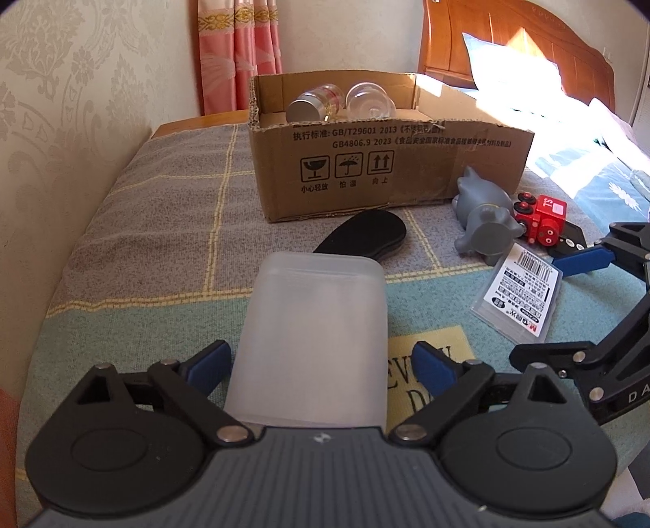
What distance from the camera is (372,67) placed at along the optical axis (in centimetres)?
121.7

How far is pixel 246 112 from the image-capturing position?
1.374 ft

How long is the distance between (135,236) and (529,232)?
32.2 centimetres

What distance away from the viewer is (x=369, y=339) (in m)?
0.118

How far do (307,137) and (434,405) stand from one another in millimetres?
170

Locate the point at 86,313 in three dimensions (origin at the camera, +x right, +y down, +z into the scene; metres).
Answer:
(-0.164, 0.028, 0.164)

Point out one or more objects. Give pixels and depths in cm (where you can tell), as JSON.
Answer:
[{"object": "cardboard box", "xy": [390, 171], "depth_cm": 21.5}, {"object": "frosted white plastic bottle", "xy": [313, 341], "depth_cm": 11.7}, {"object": "curtain", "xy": [240, 53], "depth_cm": 66.2}, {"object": "patterned bedspread", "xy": [142, 228], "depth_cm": 21.6}, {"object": "wooden headboard", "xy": [491, 24]}]

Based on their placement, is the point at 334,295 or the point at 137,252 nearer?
the point at 334,295

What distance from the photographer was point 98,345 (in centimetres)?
15.0

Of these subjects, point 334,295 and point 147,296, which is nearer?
point 334,295

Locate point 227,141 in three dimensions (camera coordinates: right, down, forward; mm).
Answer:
(-113, -160, 332)

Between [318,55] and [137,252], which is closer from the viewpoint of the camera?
[137,252]

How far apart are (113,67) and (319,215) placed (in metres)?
0.345

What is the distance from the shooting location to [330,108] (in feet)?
0.995

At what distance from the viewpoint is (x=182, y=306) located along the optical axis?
0.576ft

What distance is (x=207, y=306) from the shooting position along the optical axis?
177 millimetres

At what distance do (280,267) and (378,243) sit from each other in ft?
0.277

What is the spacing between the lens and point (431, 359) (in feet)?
0.379
